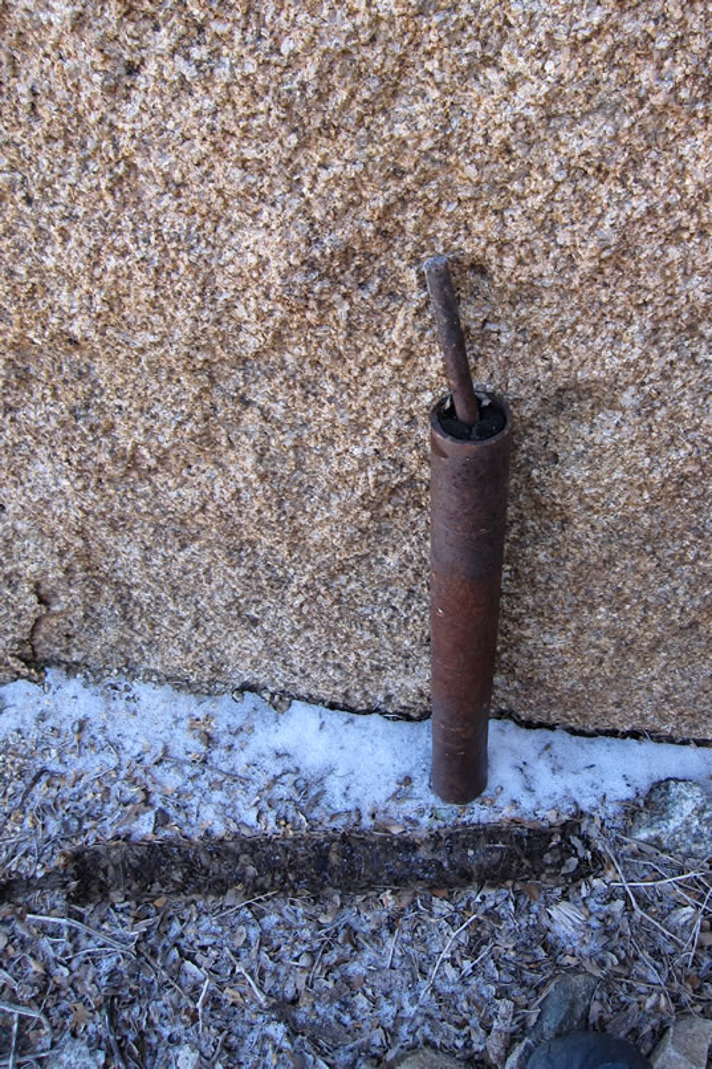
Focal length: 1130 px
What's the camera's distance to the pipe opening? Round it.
36 inches.
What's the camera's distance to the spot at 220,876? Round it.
47 inches.
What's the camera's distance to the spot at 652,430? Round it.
38 inches.
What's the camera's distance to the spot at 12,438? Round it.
43 inches.
